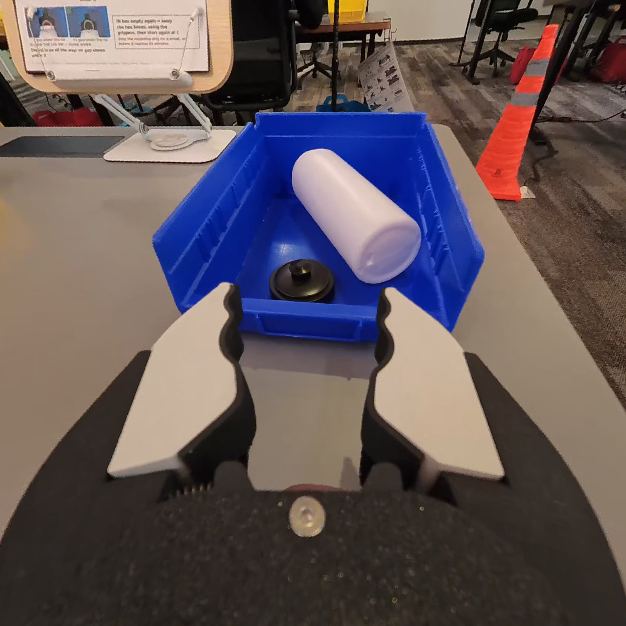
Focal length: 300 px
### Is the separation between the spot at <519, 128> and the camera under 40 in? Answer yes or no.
no

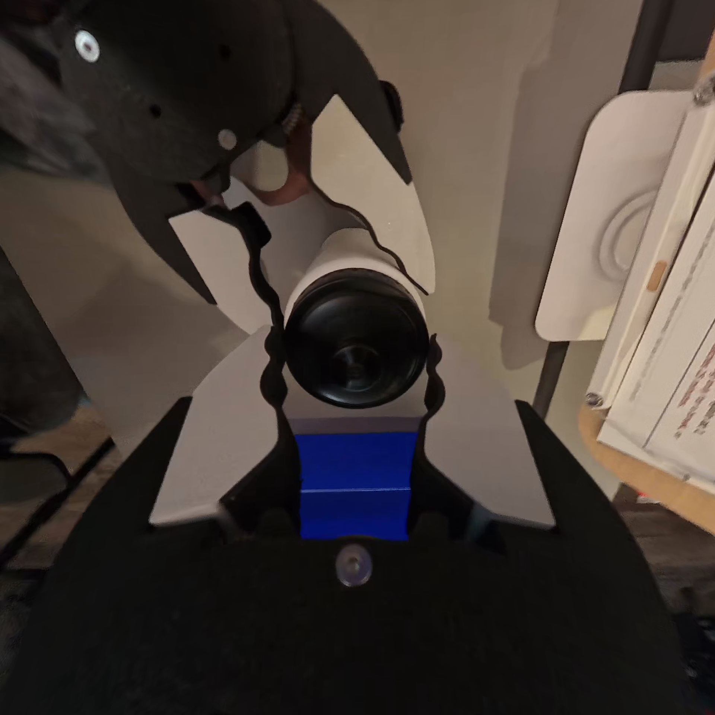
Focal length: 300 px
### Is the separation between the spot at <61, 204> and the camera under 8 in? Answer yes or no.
no

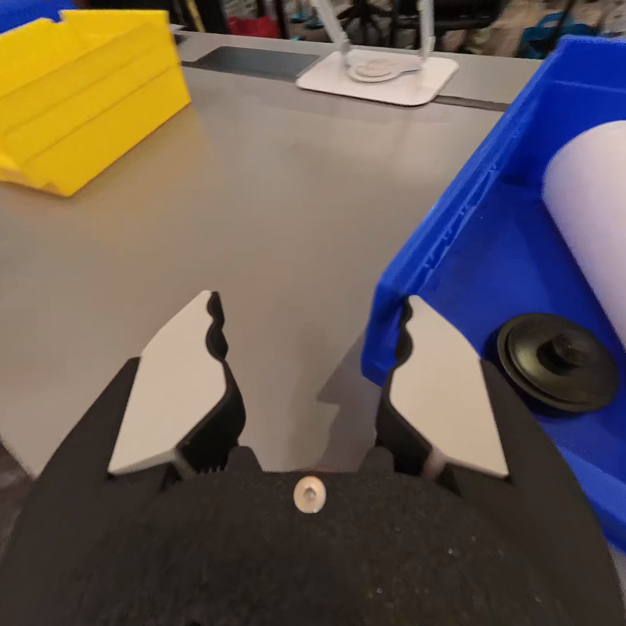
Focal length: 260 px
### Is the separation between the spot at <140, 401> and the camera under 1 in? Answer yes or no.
no

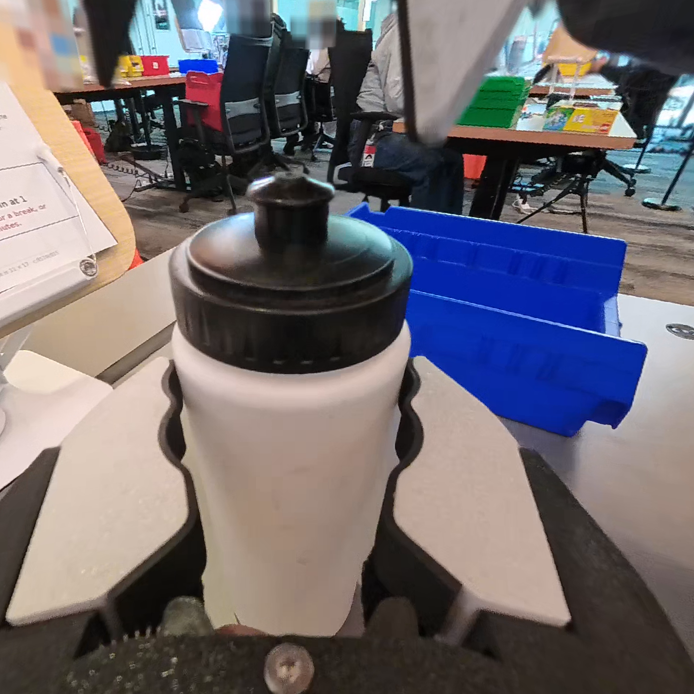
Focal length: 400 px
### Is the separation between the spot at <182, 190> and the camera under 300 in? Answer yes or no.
yes

